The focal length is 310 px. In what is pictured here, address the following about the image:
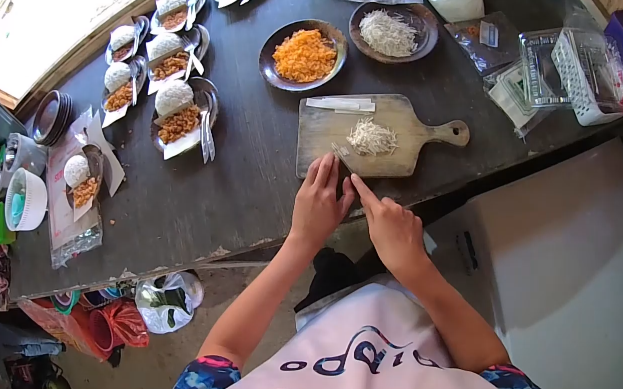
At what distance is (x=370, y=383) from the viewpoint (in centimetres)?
26.2

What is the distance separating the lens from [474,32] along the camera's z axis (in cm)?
54.6

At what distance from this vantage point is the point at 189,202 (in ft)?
2.011

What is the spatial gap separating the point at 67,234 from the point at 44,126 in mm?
417

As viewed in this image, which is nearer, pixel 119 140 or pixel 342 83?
pixel 342 83

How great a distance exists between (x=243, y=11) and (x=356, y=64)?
343mm

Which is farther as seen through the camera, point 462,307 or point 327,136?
point 327,136

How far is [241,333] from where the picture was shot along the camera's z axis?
452 millimetres

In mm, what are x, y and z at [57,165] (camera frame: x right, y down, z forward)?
(-846, -93, 764)

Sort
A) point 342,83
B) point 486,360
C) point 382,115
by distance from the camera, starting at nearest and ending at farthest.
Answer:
point 486,360 → point 382,115 → point 342,83

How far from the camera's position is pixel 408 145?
20.61 inches

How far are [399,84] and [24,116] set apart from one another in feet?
4.899

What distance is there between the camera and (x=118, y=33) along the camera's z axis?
75.4 centimetres

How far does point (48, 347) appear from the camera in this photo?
1670 millimetres

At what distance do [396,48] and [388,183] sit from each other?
0.911 ft

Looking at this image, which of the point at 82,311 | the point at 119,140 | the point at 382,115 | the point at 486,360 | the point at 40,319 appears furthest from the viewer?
the point at 82,311

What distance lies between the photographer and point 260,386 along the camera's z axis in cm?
29.5

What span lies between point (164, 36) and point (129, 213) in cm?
47.2

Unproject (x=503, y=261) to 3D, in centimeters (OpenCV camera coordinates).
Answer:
(40.3, 14.0, 54.1)

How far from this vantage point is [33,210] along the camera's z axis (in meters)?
0.659

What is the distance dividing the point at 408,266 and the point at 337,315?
5.45 inches

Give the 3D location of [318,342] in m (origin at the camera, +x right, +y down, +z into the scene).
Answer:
(0.012, 0.206, 0.394)

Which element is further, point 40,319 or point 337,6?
point 40,319
